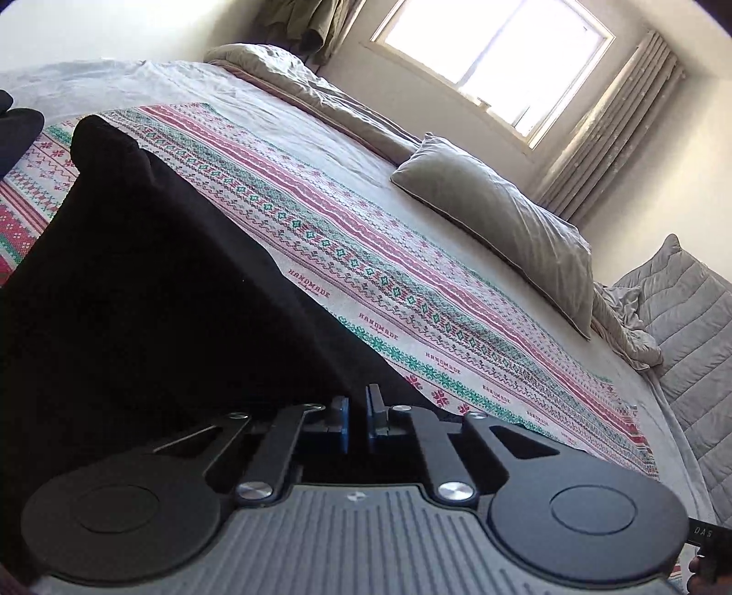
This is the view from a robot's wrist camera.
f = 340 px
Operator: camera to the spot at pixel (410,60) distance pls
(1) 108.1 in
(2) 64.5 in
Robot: (2)
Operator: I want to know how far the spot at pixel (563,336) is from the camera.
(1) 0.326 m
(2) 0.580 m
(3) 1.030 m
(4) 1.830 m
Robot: (2)
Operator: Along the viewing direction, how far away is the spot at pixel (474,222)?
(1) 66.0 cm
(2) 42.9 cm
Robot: (1)
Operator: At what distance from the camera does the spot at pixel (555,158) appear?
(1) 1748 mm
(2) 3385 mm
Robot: (1)
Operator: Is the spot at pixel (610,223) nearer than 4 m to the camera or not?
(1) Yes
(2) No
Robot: (1)
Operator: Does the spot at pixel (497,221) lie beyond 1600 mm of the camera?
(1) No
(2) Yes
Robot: (1)
